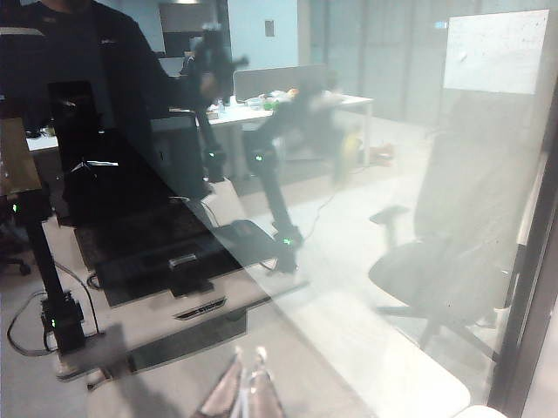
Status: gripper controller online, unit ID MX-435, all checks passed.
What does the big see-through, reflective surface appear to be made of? Glass
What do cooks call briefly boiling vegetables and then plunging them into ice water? Blanching
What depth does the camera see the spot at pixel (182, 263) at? about 1111 mm
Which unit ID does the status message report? The reported unit ID is MX-435.
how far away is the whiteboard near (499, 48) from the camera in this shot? about 636 mm
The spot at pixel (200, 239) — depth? about 1387 mm
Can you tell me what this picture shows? It shows a glass surface reflecting black robot arms and a person in dark clothing, with an office chair and a desk also visible in the room.
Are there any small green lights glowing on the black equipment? Yes, there are.
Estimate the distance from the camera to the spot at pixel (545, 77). about 661 mm
